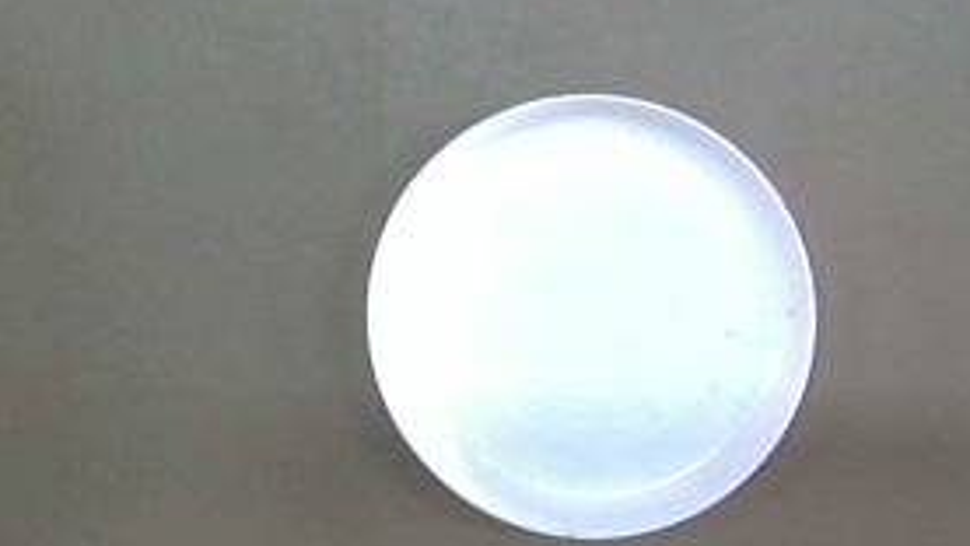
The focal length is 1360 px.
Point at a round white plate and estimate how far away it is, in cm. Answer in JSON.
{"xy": [586, 299], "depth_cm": 57.6}
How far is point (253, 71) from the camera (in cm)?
55.7
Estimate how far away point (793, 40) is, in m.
0.560
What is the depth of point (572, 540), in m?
0.599
